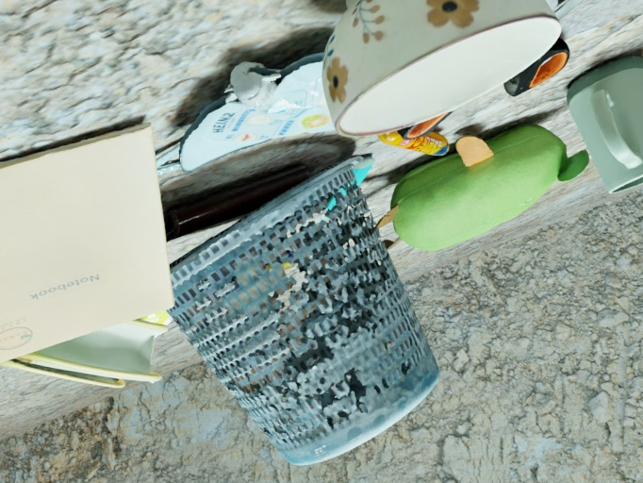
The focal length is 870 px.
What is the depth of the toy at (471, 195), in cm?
91.2
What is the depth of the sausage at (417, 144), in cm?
73.5
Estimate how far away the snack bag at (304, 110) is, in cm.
51.6
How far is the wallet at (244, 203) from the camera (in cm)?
74.1
